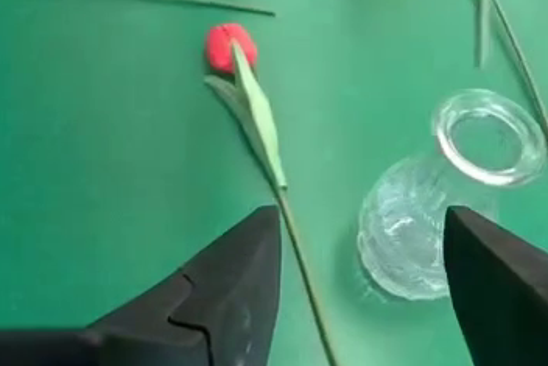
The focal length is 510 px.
### L/R offset to the leaf at (259, 108) from the tips?
Options: 0.050 meters to the right | 0.050 meters to the left
0.050 meters to the left

